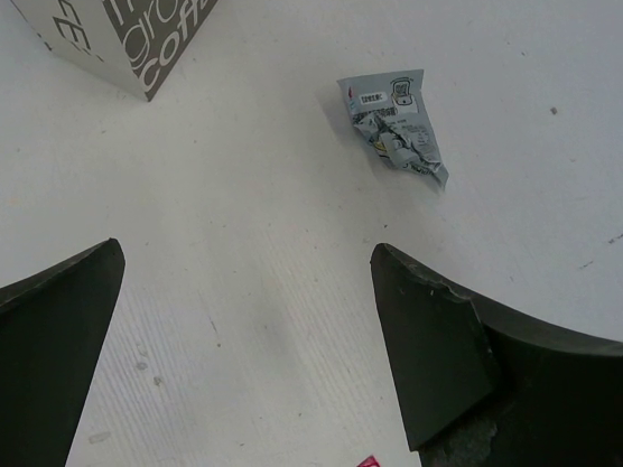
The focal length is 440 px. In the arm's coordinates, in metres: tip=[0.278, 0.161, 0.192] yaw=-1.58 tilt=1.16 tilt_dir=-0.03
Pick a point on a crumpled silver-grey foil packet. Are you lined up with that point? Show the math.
Crumpled silver-grey foil packet: pixel (394, 128)
Going straight down, the gripper lands at: (240, 292)
Error right in the picture ≈ 0.107 m
Error up in the picture ≈ 0.115 m
Picture right, in the arm's axes = (cos(yaw), sin(yaw)) = (cos(-1.58), sin(-1.58)) = (-0.009, -1.000)
Picture up, in the arm's axes = (-sin(yaw), cos(yaw)) = (1.000, -0.009)
Move = error right · picture right + error up · picture up = 0.107 · (-0.009, -1.000) + 0.115 · (1.000, -0.009) = (0.114, -0.108) m
New position = tip + move = (0.278, 0.161) + (0.114, -0.108) = (0.392, 0.053) m
Distance to move = √(0.114² + (-0.108)²) = 0.157 m
Lined up (within 0.02 m)? 0.157 ≥ 0.02, so no
